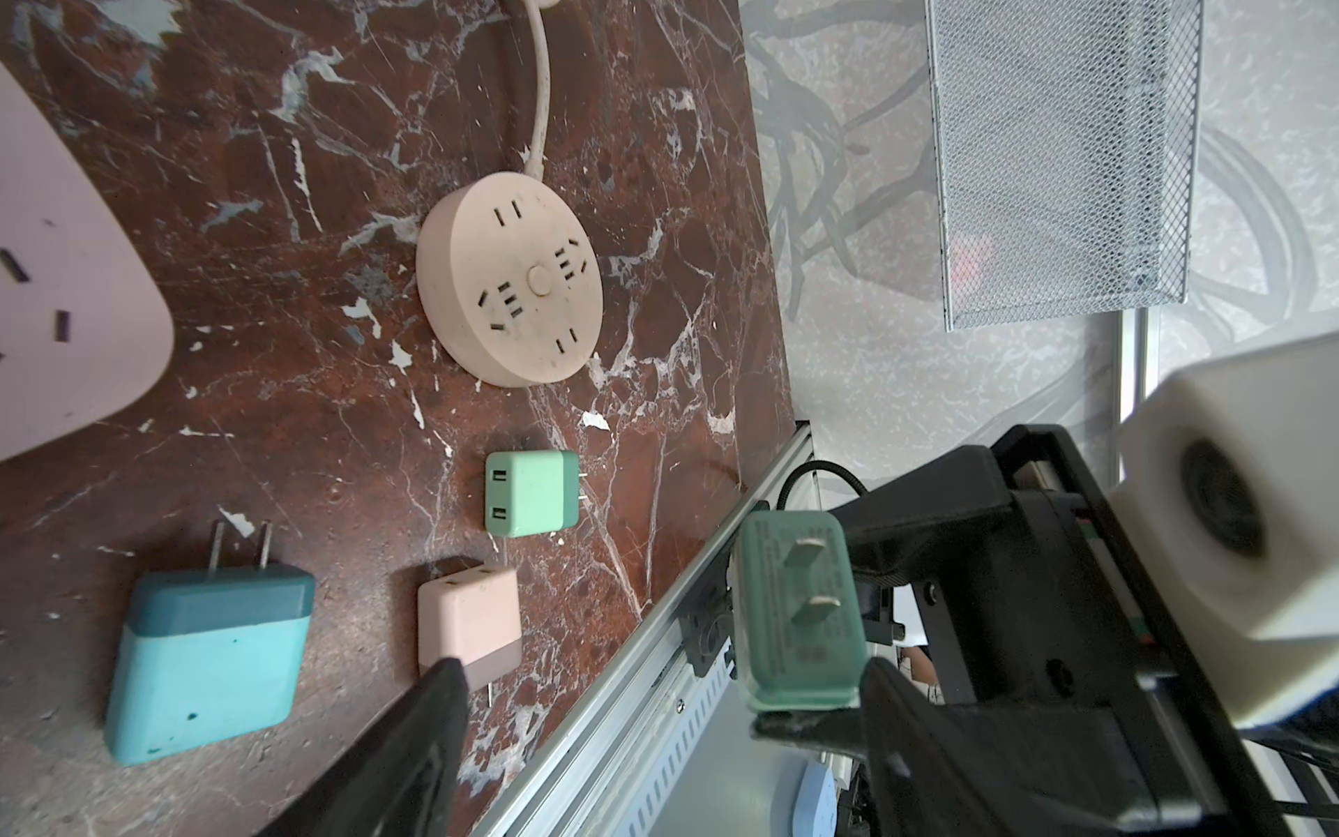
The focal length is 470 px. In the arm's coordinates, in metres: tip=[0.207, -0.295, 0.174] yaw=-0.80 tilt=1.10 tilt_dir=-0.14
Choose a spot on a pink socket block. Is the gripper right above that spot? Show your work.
Pink socket block: pixel (471, 600)
Spot straight below the gripper: (304, 585)
Error right in the picture: about 0.055 m
Error up in the picture: about -0.013 m
Picture right, in the arm's axes = (cos(yaw), sin(yaw)) = (cos(-0.80), sin(-0.80)) = (0.697, -0.717)
Picture up, in the arm's axes = (-sin(yaw), cos(yaw)) = (0.717, 0.697)
Move = error right * picture right + error up * picture up = 0.055 * (0.697, -0.717) + (-0.013) * (0.717, 0.697) = (0.029, -0.048) m
Target = tip + move = (0.207, -0.295) + (0.029, -0.048) = (0.236, -0.343) m
Distance to move = sqrt(0.029^2 + (-0.048)^2) = 0.056 m
Lined up (within 0.02 m)? 0.056 >= 0.02, so no
